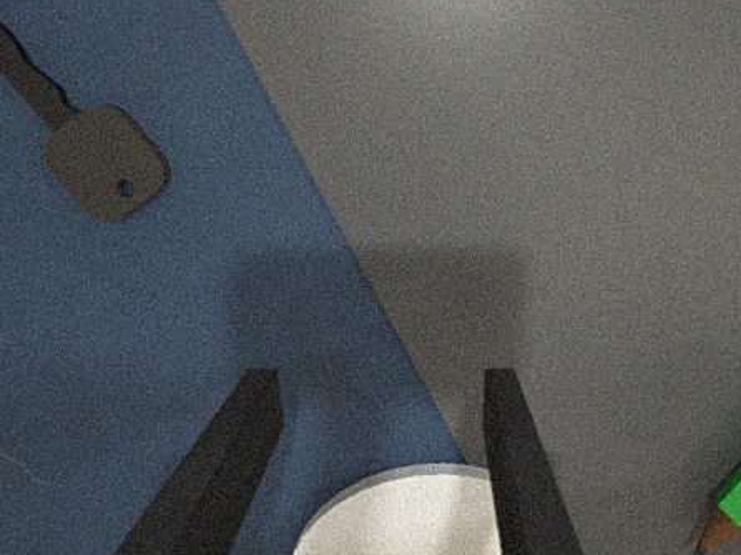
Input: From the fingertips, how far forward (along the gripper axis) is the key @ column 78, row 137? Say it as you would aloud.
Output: two centimetres
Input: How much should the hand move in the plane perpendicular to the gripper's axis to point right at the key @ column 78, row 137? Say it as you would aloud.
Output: left: six centimetres, up: five centimetres
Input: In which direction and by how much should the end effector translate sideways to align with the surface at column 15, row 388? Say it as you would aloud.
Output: left: ten centimetres
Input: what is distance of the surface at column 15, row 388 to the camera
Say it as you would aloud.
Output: twelve centimetres
